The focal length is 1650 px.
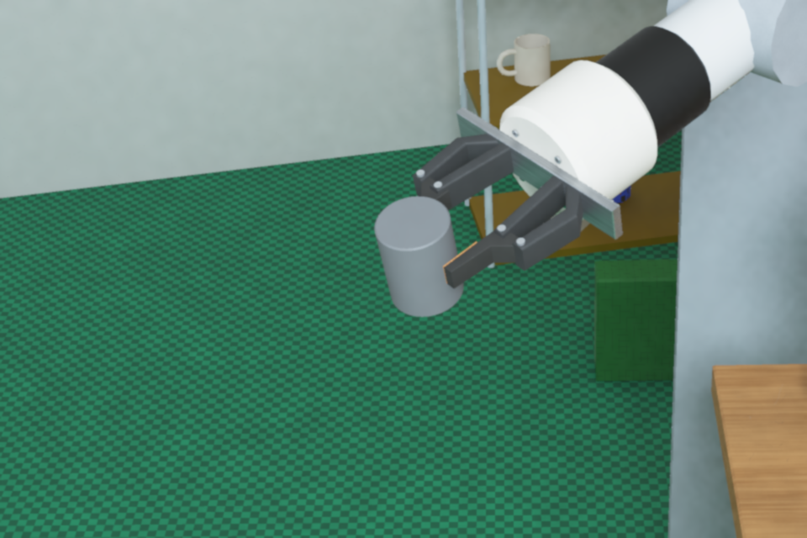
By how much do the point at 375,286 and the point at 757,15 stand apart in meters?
2.152

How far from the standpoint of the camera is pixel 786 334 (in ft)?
5.299

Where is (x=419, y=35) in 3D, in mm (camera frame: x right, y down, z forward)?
(34, -479, 3393)

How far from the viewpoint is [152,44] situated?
10.888ft

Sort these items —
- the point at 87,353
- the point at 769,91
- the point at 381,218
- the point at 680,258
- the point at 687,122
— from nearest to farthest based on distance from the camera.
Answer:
the point at 381,218
the point at 687,122
the point at 769,91
the point at 680,258
the point at 87,353

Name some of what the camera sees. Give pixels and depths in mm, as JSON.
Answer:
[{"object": "cylinder", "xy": [417, 255], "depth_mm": 863}]

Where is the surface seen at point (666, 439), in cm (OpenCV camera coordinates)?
(42.0, 27.2, 264.4)

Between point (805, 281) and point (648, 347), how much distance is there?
1.163m

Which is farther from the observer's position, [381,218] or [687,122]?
[687,122]

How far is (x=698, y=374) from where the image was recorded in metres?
1.646

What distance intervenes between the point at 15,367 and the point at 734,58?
7.137ft

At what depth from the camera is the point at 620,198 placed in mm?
3236

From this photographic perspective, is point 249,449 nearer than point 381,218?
No

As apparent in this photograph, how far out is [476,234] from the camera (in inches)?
126.50

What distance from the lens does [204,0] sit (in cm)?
328.5

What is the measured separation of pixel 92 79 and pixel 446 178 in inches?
99.58

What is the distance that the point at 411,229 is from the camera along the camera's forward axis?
2.855 feet

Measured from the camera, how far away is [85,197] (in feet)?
11.244
